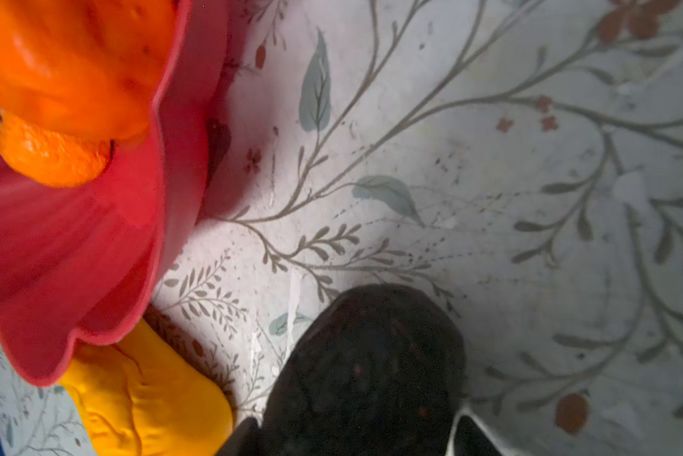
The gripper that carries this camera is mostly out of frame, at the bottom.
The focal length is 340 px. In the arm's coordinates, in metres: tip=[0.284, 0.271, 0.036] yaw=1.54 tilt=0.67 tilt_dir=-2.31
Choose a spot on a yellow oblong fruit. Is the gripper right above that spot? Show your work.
Yellow oblong fruit: pixel (155, 414)
Where the gripper would land: (355, 435)
Offset right in the image ≈ -0.090 m
Offset up in the image ≈ -0.015 m (measured parallel to the ground, though from here the point appears above the landing spot)
Image right, in the arm's axes = (cos(yaw), sin(yaw)) = (cos(1.54), sin(1.54)) = (0.031, 1.000)
Image up, in the arm's axes = (-sin(yaw), cos(yaw)) = (-1.000, 0.031)
Move = offset right × image right + offset up × image up = -0.090 × (0.031, 1.000) + (-0.015) × (-1.000, 0.031) = (0.012, -0.090) m
Target = tip + move = (0.284, 0.271) + (0.012, -0.090) = (0.296, 0.181) m
Distance to move = √(0.012² + (-0.090)²) = 0.091 m
Lined up (within 0.02 m)? 0.091 ≥ 0.02, so no
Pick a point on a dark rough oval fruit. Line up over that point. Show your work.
Dark rough oval fruit: pixel (364, 396)
Where the gripper would land: (355, 435)
Offset right in the image ≈ 0.009 m
Offset up in the image ≈ 0.018 m
Image right, in the arm's axes = (cos(yaw), sin(yaw)) = (cos(1.54), sin(1.54)) = (0.031, 1.000)
Image up, in the arm's axes = (-sin(yaw), cos(yaw)) = (-1.000, 0.031)
Move = offset right × image right + offset up × image up = 0.009 × (0.031, 1.000) + 0.018 × (-1.000, 0.031) = (-0.018, 0.010) m
Target = tip + move = (0.284, 0.271) + (-0.018, 0.010) = (0.266, 0.281) m
Distance to move = √((-0.018)² + 0.010²) = 0.021 m
Lined up already (within 0.02 m)? 0.021 ≥ 0.02, so no
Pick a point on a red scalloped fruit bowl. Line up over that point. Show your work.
Red scalloped fruit bowl: pixel (63, 259)
Where the gripper would land: (355, 435)
Offset right in the image ≈ -0.180 m
Offset up in the image ≈ 0.039 m
Image right, in the arm's axes = (cos(yaw), sin(yaw)) = (cos(1.54), sin(1.54)) = (0.031, 1.000)
Image up, in the arm's axes = (-sin(yaw), cos(yaw)) = (-1.000, 0.031)
Move = offset right × image right + offset up × image up = -0.180 × (0.031, 1.000) + 0.039 × (-1.000, 0.031) = (-0.045, -0.179) m
Target = tip + move = (0.284, 0.271) + (-0.045, -0.179) = (0.239, 0.092) m
Distance to move = √((-0.045)² + (-0.179)²) = 0.185 m
Lined up already (within 0.02 m)? 0.185 ≥ 0.02, so no
